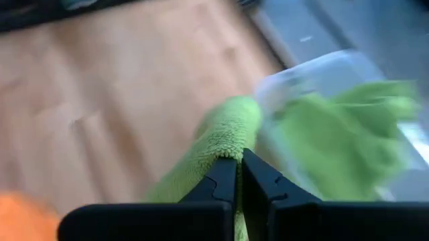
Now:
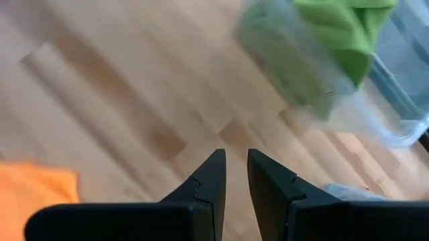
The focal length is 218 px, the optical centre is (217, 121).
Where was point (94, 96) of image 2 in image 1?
[116, 157]
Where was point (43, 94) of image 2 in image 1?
[80, 146]
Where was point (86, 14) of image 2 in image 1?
[136, 94]
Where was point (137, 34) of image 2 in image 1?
[167, 116]
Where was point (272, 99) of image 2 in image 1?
hidden
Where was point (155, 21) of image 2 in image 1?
[185, 110]
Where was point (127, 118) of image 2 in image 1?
[135, 183]
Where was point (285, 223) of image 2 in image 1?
on the gripper
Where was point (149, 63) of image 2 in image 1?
[170, 141]
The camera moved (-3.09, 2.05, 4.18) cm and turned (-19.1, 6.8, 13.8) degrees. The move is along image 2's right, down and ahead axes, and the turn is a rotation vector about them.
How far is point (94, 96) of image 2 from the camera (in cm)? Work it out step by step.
Same point in image 1: (116, 157)
Lens distortion: small
Without the rotation = (116, 157) rotated by (19.1, -6.8, -13.8) degrees = (88, 112)
Shift in y = 112 − 96 = 16 px
Pixels from centre = 112 − 121 = -9 px
Depth = (focal length × move down − pixels from centre × move ahead) ÷ shift = (218 × 2.05 − (-9) × 4.18) ÷ 16 = (446.9 − (-37.62)) ÷ 16 = 484.52 ÷ 16 = 30.3 cm
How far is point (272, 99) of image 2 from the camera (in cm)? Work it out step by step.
Same point in image 1: hidden, so can't triangulate
Depth by eye ≈ 35.1 cm
